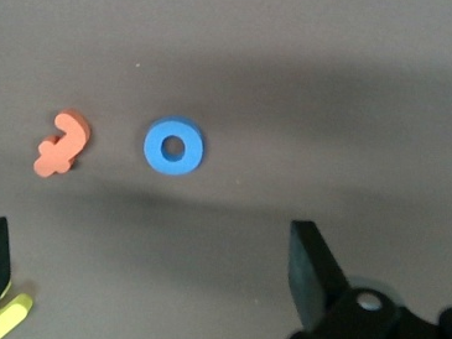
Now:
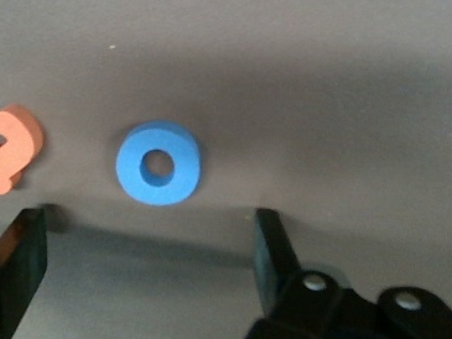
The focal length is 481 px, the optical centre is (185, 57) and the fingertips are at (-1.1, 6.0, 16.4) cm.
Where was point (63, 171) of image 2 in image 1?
[106, 154]
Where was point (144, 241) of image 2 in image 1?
[165, 201]
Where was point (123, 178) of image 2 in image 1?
[149, 157]
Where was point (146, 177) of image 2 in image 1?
[165, 155]
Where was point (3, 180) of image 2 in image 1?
[63, 162]
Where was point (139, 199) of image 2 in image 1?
[160, 171]
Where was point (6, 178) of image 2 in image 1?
[66, 161]
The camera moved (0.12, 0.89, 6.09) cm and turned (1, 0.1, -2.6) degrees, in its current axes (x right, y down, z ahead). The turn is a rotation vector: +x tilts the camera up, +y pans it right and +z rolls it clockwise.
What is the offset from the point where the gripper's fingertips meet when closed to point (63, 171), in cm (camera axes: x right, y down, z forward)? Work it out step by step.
Match in image 1: (106, 154)
Lens distortion: small
Without the rotation = (106, 154) rotated by (-1, -0.1, 2.6) degrees = (100, 159)
Parallax in x = 100 - 63 = 37 px
Pixels from centre = 100 - 185 = -85 px
Depth = (focal length · move right - pixels from centre · move ahead) / parallax = (481 · 0.12 - (-85) · 6.09) / 37 = (57.72 - (-517.65)) / 37 = 575.37 / 37 = 15.6 cm
Right of the camera = (x - centre x) · depth / focal length = (63 - 185) · 15.6 / 481 = -4.0 cm
Down from the camera = (y - centre y) · depth / focal length = (171 - 57) · 15.6 / 481 = 3.7 cm
From the fingertips = (right, down, depth) - fingertips = (-4.0, 3.7, 15.6) - (-1.1, 6.0, 16.4) = (-2.9, -2.3, -0.8) cm
Between the fingers? no
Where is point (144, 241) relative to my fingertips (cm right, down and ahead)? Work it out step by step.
Match in image 1: (165, 201)
Lens distortion: small
Without the rotation = (165, 201) rotated by (-1, -0.1, 2.6) degrees = (157, 209)
Parallax in y = 209 - 241 = -32 px
Pixels from centre = 209 - 57 = 152 px
Depth = (focal length · move down - pixels from centre · move ahead) / parallax = (481 · 0.89 - 152 · 6.09) / (-32) = (428.09 - 925.68) / (-32) = -497.59 / (-32) = 15.5 cm
Right of the camera = (x - centre x) · depth / focal length = (144 - 185) · 15.5 / 481 = -1.3 cm
Down from the camera = (y - centre y) · depth / focal length = (241 - 57) · 15.5 / 481 = 5.9 cm
From the fingertips = (right, down, depth) - fingertips = (-1.3, 5.9, 15.5) - (-1.1, 6.0, 16.4) = (-0.2, -0.1, -0.9) cm
Between the fingers? yes
